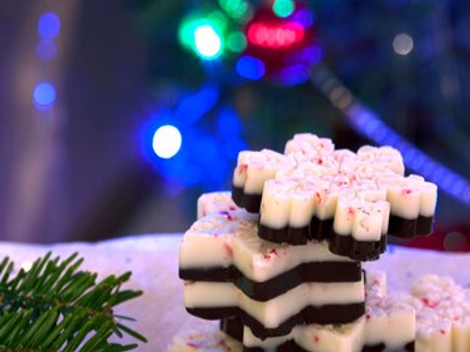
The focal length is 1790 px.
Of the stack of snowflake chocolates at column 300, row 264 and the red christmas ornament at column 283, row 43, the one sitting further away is the red christmas ornament.
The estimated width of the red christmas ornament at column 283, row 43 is 5.3 cm.
